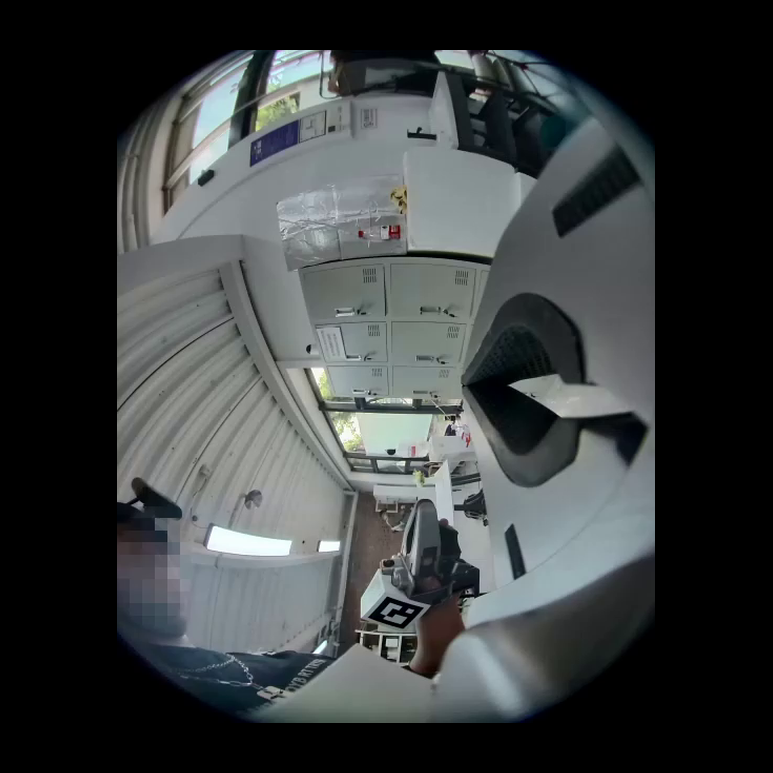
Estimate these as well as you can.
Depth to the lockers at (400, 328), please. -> Roughly 2.8 ft from the viewpoint.
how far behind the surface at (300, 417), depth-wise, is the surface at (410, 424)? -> The surface at (410, 424) is farther by 1.8 ft.
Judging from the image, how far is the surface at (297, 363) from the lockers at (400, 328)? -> ~4.3 ft
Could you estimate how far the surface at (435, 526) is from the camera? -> Its depth is about 0.6 ft.
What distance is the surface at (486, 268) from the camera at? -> Estimated at 2.0 ft.
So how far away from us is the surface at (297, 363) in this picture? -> Maybe 5.3 ft.
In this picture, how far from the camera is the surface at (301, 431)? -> I'd say 7.6 ft.
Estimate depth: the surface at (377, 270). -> About 2.2 ft.
